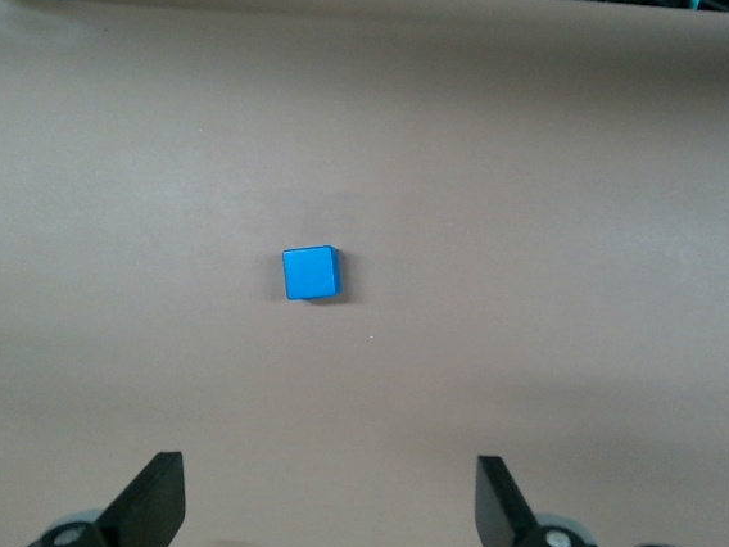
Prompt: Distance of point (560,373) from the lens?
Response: Roughly 52.2 cm.

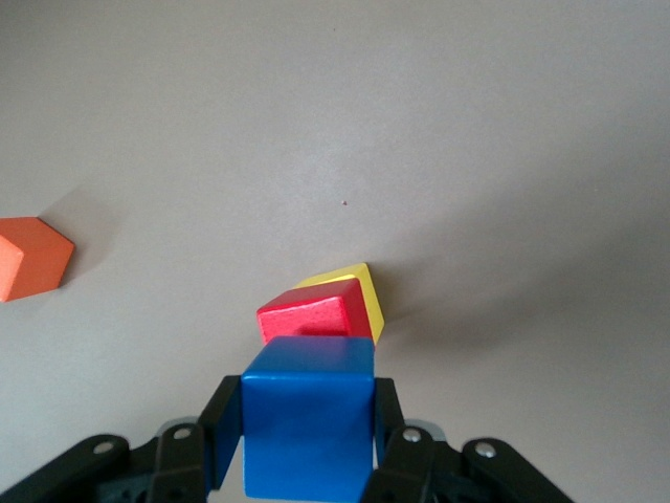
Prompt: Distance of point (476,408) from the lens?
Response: Roughly 29.7 cm.

